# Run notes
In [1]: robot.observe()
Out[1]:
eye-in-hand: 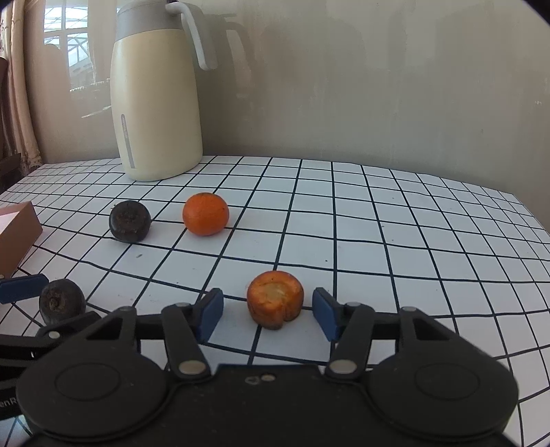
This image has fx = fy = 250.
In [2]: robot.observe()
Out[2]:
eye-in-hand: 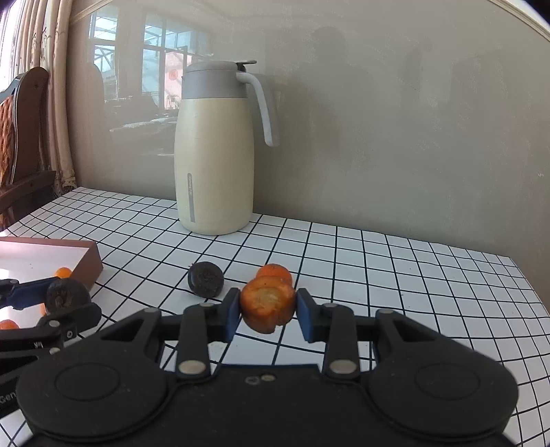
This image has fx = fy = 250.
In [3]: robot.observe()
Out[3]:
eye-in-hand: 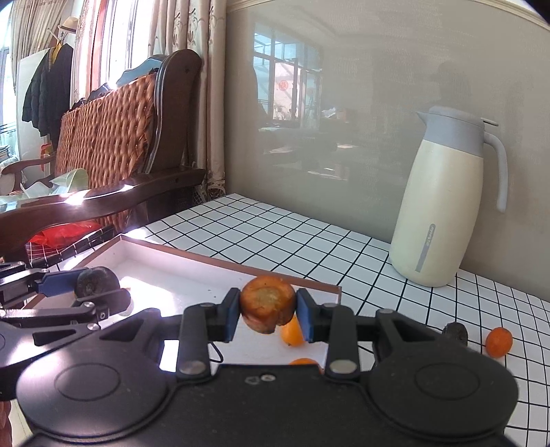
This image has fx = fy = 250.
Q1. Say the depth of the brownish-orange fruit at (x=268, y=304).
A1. about 12.0 centimeters

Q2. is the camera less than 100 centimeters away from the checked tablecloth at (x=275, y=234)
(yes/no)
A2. yes

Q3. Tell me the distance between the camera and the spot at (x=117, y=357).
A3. about 5.3 centimeters

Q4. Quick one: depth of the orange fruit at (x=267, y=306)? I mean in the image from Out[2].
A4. about 12.0 centimeters

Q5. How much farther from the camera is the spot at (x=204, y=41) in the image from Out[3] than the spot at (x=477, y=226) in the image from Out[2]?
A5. 13.3 centimeters

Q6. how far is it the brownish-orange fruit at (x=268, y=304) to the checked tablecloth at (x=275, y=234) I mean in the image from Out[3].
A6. about 36.6 centimeters

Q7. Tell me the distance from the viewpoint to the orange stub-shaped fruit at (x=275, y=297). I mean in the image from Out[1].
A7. about 14.7 centimeters

